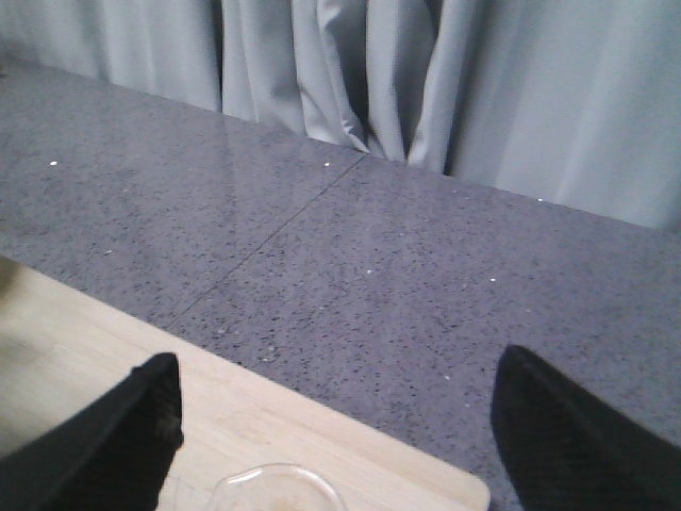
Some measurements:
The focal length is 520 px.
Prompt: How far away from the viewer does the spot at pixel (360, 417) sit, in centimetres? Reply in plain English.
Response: The estimated depth of the spot at pixel (360, 417) from the camera is 29.0 centimetres.

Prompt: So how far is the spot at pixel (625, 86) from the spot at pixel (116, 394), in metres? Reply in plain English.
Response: A straight line from the spot at pixel (625, 86) to the spot at pixel (116, 394) would be 0.458 metres long.

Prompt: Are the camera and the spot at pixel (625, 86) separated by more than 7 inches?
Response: Yes

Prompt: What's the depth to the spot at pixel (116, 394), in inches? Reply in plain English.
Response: The z-distance from the camera to the spot at pixel (116, 394) is 3.6 inches.

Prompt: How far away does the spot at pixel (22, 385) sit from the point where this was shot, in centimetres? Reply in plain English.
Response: The distance between the lens and the spot at pixel (22, 385) is 27.5 centimetres.

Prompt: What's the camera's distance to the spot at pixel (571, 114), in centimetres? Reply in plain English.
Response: The camera sees the spot at pixel (571, 114) at a depth of 47.2 centimetres.

